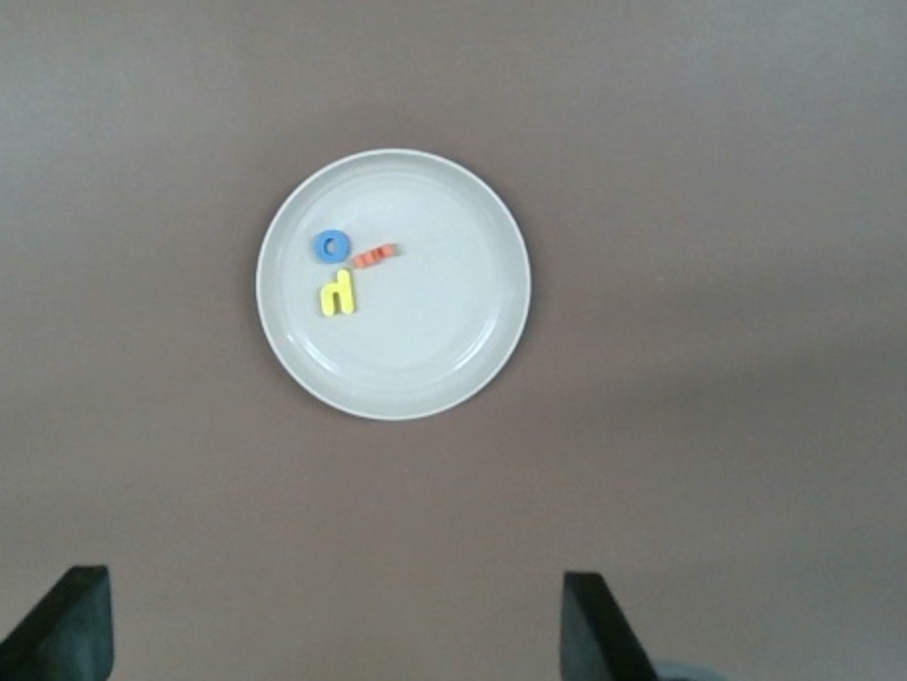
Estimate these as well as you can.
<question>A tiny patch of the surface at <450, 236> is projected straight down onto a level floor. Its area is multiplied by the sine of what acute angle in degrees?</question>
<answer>87</answer>
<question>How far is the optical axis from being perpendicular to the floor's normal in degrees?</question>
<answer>76</answer>
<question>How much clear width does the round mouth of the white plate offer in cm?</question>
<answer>19</answer>
